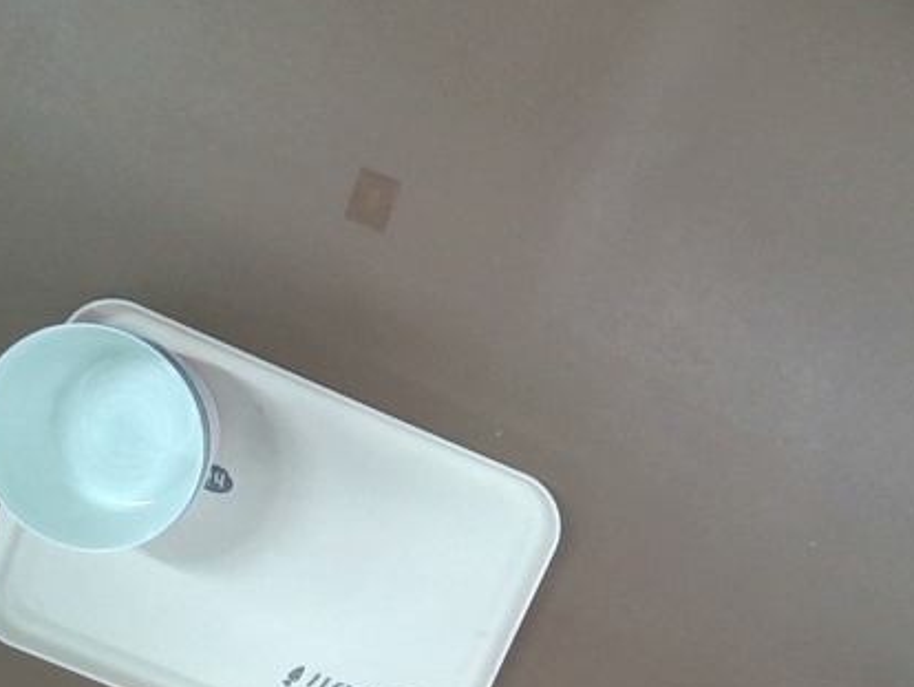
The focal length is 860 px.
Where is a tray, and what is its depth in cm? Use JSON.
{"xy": [330, 610], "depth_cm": 51.5}
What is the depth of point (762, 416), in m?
0.499
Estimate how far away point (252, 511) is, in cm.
50.4
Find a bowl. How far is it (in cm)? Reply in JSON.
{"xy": [93, 423], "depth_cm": 47.6}
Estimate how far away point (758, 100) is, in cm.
46.8
